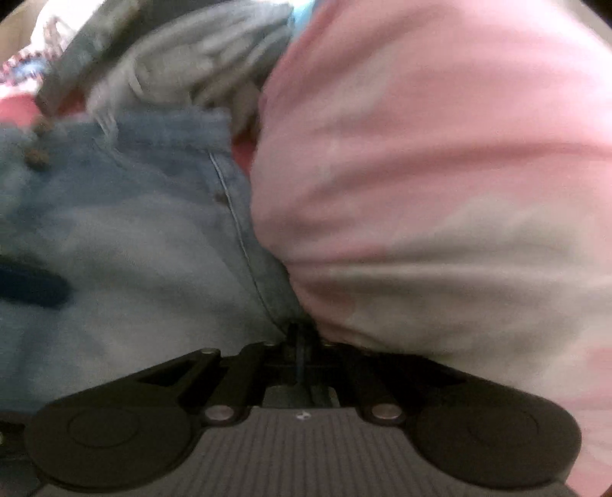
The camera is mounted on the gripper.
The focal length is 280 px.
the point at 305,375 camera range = 8.7 centimeters.
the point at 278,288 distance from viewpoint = 17.8 centimeters.
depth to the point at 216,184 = 22.7 centimeters.
